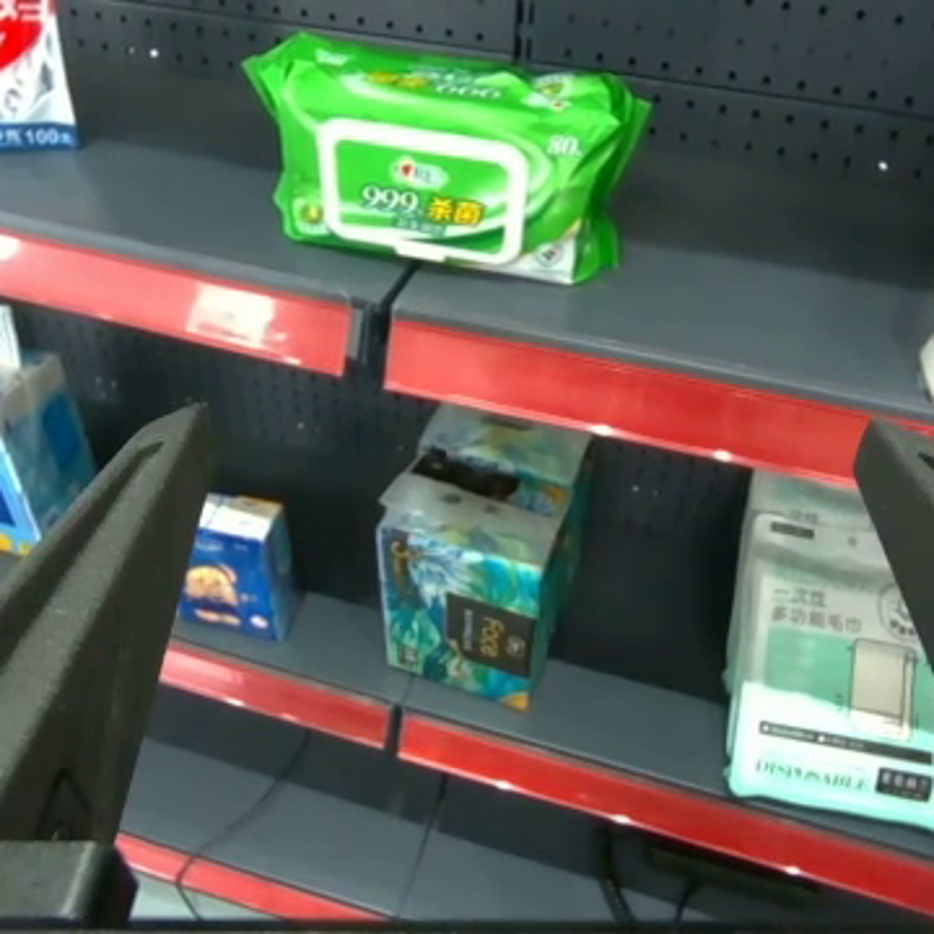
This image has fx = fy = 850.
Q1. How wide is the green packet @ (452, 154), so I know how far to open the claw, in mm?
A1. 110 mm

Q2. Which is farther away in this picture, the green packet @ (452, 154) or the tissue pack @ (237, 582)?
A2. The tissue pack

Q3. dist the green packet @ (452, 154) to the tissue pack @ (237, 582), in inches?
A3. 16 in

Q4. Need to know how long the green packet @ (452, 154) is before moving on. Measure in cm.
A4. 18 cm

